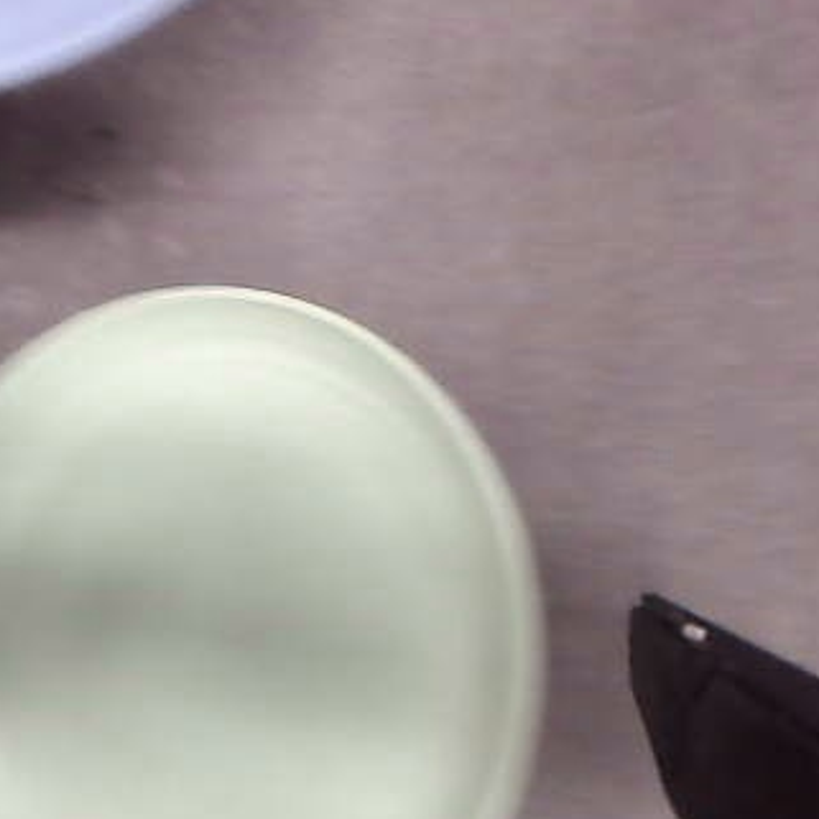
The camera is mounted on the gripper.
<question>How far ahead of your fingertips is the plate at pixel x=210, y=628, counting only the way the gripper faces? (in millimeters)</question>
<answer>187 mm</answer>
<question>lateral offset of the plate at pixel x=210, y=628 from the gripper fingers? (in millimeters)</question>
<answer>10 mm to the left</answer>
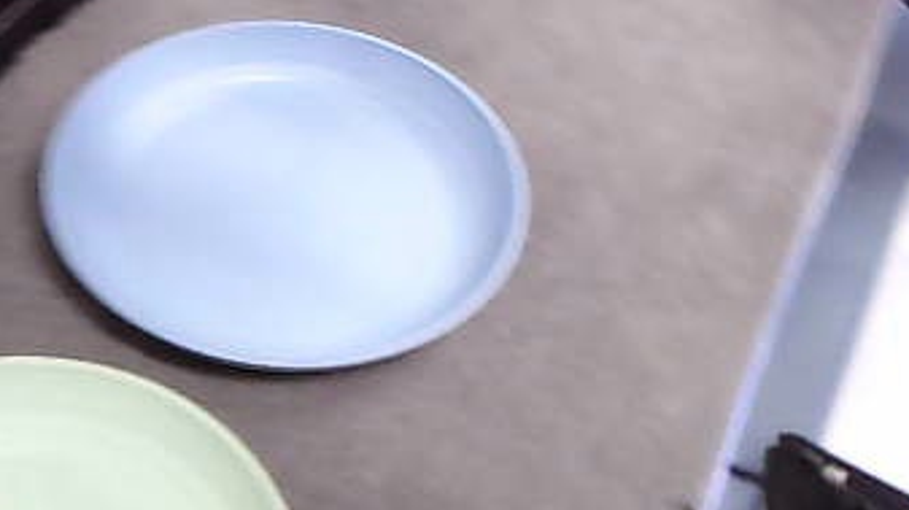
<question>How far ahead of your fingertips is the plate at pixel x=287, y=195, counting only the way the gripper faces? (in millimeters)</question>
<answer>393 mm</answer>
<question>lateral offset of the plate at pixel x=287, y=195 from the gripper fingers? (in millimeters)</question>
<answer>31 mm to the left</answer>
